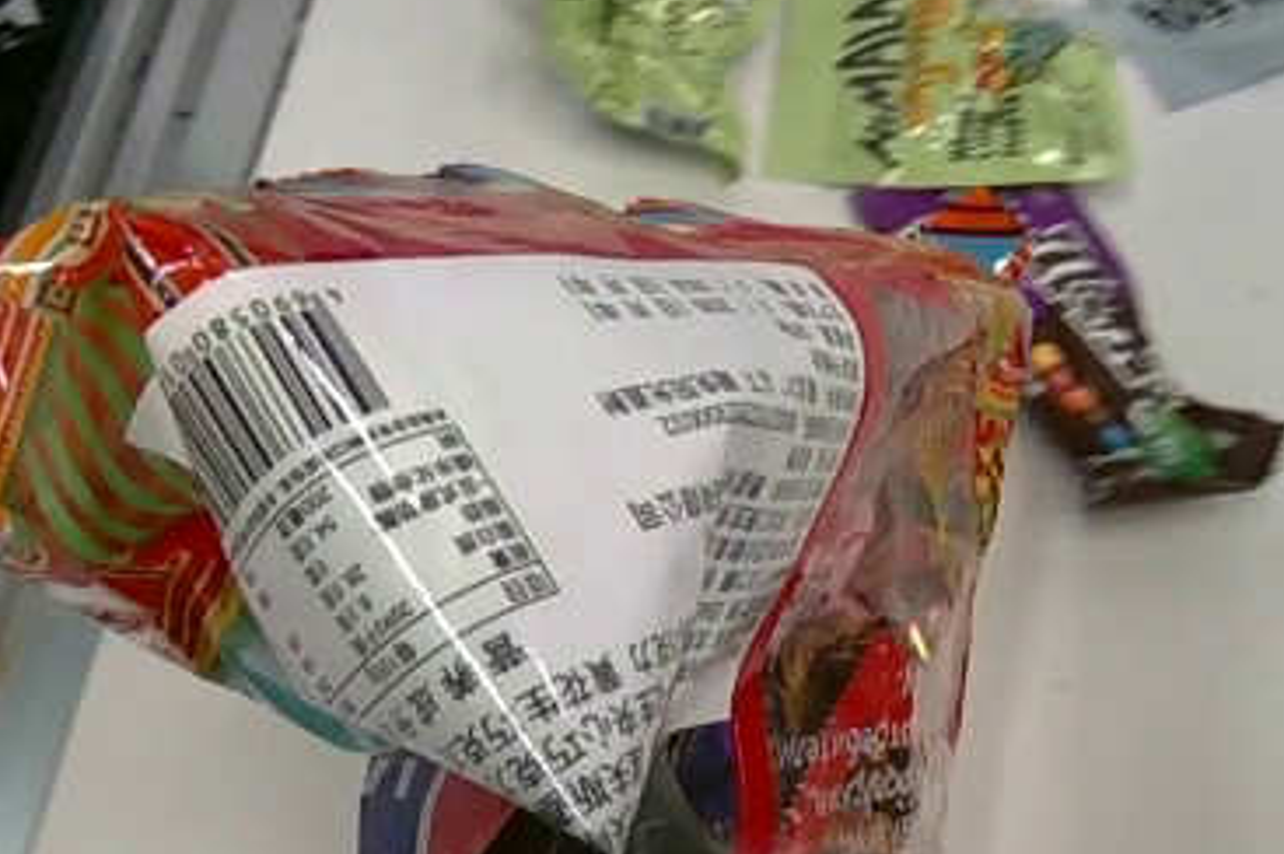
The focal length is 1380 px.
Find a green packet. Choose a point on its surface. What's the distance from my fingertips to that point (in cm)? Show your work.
Where the fingertips would meet: at (611, 789), depth: about 14.9 cm
Green packet: at (921, 75), depth: about 40.7 cm
Forward = object depth - fingertip depth = 40.7 - 14.9 = 25.8 cm
Right of the fingertips: about 8.1 cm
Down from the fingertips: about -18.4 cm
Straight-line distance = sqrt(forward^2 + right^2 + down^2) = sqrt(25.8^2 + 8.1^2 + (-18.4)^2) = 32.7 cm
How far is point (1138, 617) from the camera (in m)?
0.359
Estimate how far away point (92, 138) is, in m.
0.403
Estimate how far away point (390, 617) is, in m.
0.111
